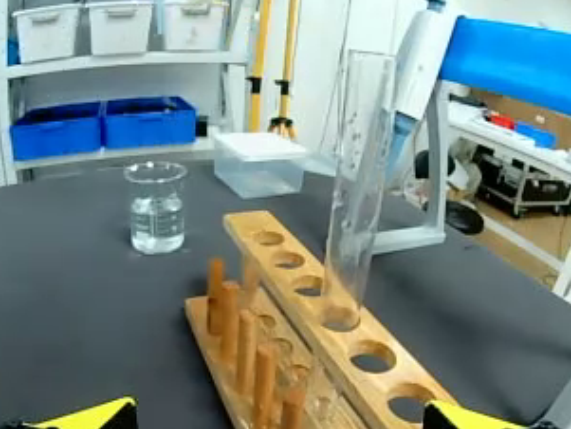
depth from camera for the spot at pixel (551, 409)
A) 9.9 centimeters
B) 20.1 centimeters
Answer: B)
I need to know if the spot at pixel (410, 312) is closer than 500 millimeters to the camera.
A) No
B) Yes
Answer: B)
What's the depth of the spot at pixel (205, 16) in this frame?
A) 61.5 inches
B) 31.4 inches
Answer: A)
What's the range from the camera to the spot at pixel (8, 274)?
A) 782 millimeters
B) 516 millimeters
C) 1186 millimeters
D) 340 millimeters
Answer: D)
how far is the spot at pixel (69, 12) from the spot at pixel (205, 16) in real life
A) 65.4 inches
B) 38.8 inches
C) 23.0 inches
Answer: C)
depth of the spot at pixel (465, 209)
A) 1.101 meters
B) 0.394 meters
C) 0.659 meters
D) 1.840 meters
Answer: D)
